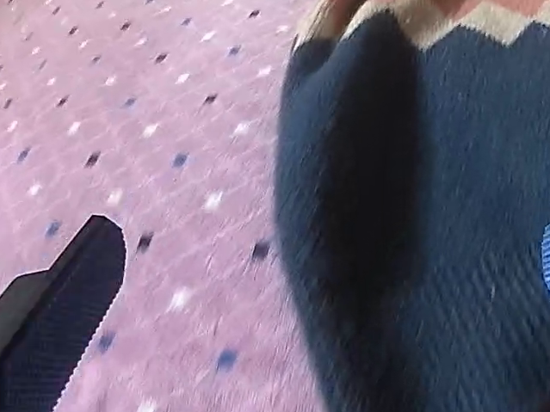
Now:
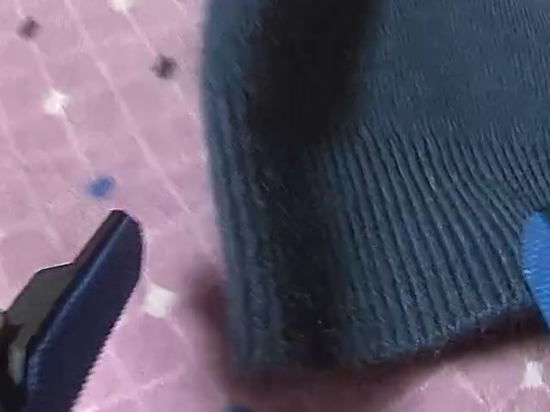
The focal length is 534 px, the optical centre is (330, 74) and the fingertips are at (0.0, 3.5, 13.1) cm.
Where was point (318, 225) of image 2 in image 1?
[395, 356]
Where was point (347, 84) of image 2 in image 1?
[407, 229]
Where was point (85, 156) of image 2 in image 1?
[209, 337]
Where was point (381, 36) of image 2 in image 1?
[433, 173]
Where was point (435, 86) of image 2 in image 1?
[488, 203]
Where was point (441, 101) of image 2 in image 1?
[495, 216]
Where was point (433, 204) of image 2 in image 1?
[498, 311]
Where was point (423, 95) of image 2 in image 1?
[479, 216]
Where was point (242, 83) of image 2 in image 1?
[312, 259]
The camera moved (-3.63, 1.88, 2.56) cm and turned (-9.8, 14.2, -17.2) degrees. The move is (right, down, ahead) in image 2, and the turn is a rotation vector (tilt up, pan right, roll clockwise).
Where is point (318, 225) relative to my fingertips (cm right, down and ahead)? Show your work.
Same point in image 1: (395, 356)
Lens distortion: noticeable, but triangulation still works here
With the camera's turn undone = (395, 356) rotated by (9.8, -14.2, 17.2) degrees = (195, 240)
Parallax in x = 195 - 318 = -123 px
Pixels from centre = 195 - 330 = -135 px
Depth = (focal length * move right - pixels from centre * move ahead) / parallax = (534 * (-3.63) - (-135) * 2.56) / (-123) = (-1938.42 - (-345.6)) / (-123) = -1592.82 / (-123) = 12.9 cm
Right of the camera ~ -0.3 cm
Down from the camera ~ 3.8 cm
From the fingertips = (right, down, depth) - fingertips = (-0.3, 3.8, 12.9) - (0.0, 3.5, 13.1) = (-0.3, 0.3, -0.2) cm
Between the fingers? yes
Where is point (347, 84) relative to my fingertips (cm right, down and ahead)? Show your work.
Same point in image 1: (407, 229)
Lens distortion: small
With the camera's turn undone = (407, 229) rotated by (9.8, -14.2, 17.2) degrees = (241, 131)
Parallax in x = 241 - 347 = -106 px
Pixels from centre = 241 - 330 = -89 px
Depth = (focal length * move right - pixels from centre * move ahead) / parallax = (534 * (-3.63) - (-89) * 2.56) / (-106) = (-1938.42 - (-227.84)) / (-106) = -1710.58 / (-106) = 16.1 cm
Right of the camera = (x - centre x) * depth / focal length = (347 - 330) * 16.1 / 534 = 0.5 cm
Down from the camera = (y - centre y) * depth / focal length = (84 - 74) * 16.1 / 534 = 0.3 cm
From the fingertips = (right, down, depth) - fingertips = (0.5, 0.3, 16.1) - (0.0, 3.5, 13.1) = (0.5, -3.2, 3.0) cm
Between the fingers? no
